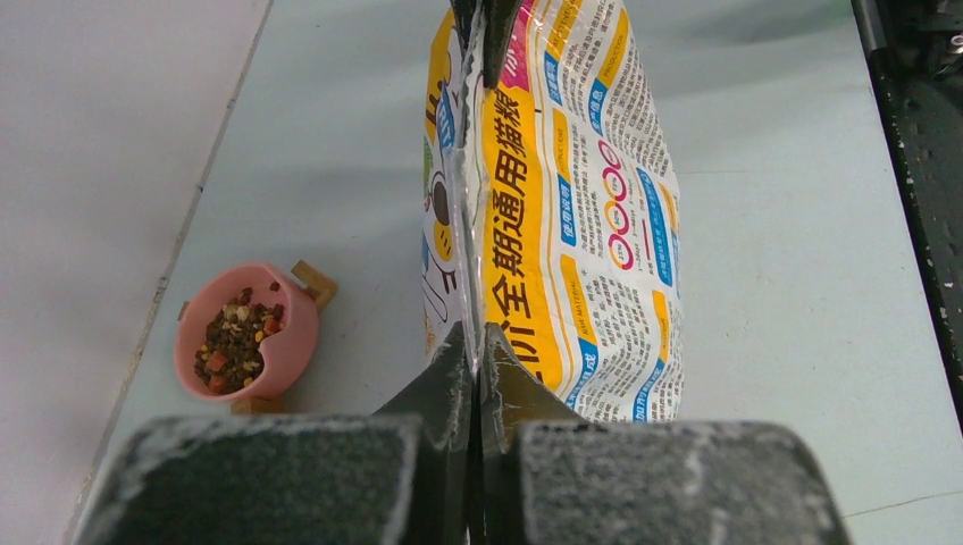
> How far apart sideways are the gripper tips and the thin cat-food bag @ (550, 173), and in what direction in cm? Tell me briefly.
From here, 3.0 centimetres to the right.
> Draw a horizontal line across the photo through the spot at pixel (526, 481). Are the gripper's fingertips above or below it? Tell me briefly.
The gripper's fingertips appear above the spot at pixel (526, 481) in the photo.
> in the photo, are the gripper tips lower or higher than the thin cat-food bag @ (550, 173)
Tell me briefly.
In the photo, the gripper tips appear lower than the thin cat-food bag @ (550, 173).
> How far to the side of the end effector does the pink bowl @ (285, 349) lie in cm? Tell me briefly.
I'd say 16.6 centimetres to the left.
